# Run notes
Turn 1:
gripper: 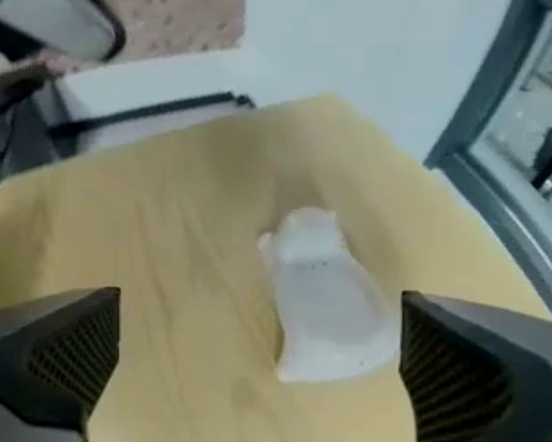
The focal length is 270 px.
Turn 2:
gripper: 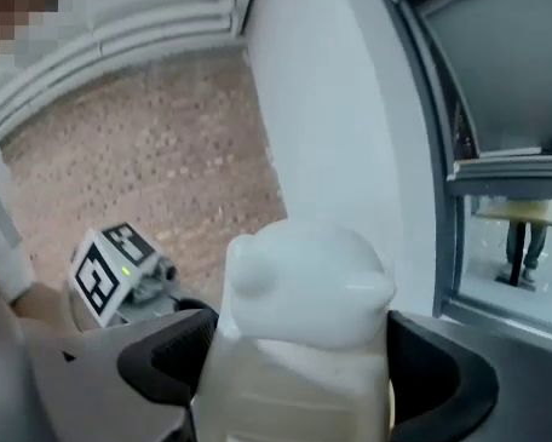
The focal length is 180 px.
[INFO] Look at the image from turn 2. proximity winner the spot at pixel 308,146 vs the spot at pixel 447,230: The spot at pixel 447,230
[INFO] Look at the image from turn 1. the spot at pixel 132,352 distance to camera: 0.240 m
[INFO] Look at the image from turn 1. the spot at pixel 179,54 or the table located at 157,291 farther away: The spot at pixel 179,54
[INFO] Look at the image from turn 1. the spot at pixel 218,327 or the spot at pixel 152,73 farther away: The spot at pixel 152,73
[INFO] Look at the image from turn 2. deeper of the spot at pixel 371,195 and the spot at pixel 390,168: The spot at pixel 371,195
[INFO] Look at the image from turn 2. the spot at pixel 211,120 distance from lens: 1.333 m
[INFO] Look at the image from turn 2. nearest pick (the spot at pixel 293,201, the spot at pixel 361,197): The spot at pixel 361,197
